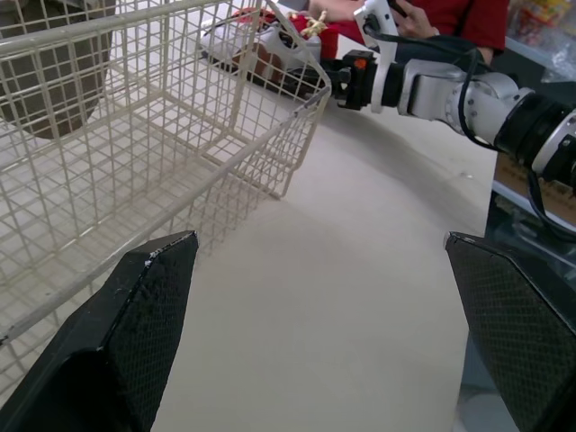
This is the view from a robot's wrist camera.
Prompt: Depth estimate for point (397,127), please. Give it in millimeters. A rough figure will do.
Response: 468

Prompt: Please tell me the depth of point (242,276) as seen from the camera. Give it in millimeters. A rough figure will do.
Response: 244

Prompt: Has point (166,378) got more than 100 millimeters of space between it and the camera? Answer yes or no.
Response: No.

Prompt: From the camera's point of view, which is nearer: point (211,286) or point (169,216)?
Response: point (169,216)

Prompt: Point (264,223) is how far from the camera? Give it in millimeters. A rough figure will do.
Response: 285

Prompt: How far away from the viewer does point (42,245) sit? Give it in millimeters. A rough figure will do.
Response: 220

